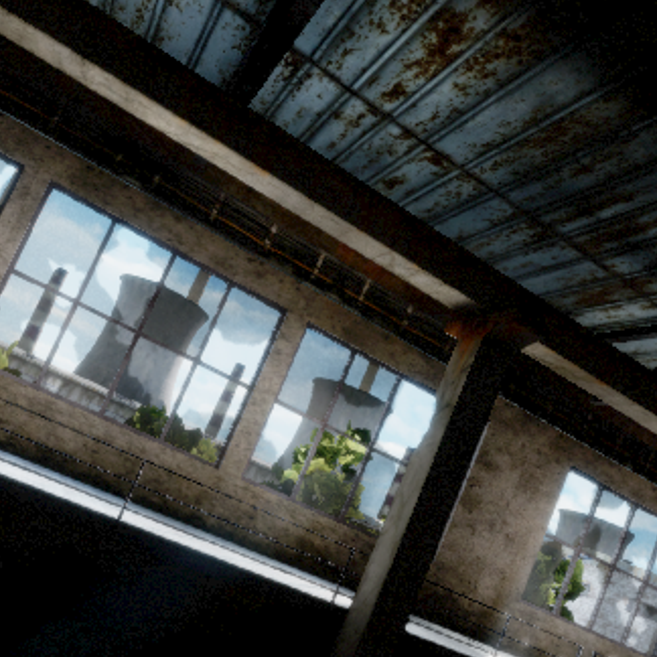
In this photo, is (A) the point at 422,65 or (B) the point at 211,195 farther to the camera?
(B) the point at 211,195

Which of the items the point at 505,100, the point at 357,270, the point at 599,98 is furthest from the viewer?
the point at 357,270

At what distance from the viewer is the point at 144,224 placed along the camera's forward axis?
920 centimetres

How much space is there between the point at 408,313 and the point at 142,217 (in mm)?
4371

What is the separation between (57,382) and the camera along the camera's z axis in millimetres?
48507

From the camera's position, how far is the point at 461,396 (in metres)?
7.45

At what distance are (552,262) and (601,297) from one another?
1031 millimetres

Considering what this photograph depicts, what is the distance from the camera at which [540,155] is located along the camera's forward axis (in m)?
7.95

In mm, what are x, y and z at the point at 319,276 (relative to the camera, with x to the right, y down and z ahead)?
(-187, -723, 10159)

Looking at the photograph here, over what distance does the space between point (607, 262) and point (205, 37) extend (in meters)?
5.89

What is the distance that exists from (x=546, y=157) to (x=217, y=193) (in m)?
4.35

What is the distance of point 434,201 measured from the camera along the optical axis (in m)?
9.56

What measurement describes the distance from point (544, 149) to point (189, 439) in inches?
774

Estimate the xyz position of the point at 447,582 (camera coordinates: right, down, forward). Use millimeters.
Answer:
(1989, 4335, 10690)

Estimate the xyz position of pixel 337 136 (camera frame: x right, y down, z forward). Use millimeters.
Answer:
(62, -2417, 9023)

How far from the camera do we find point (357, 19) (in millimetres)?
7117

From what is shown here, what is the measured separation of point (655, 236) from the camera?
27.9 feet

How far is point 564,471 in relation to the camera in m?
12.0

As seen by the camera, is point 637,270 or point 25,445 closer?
point 25,445

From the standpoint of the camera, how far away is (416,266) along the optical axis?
738cm

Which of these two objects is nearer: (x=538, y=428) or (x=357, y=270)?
(x=357, y=270)

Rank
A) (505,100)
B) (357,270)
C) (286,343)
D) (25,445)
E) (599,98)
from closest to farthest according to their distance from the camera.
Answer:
(599,98)
(505,100)
(25,445)
(286,343)
(357,270)

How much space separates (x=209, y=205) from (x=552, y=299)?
553 centimetres
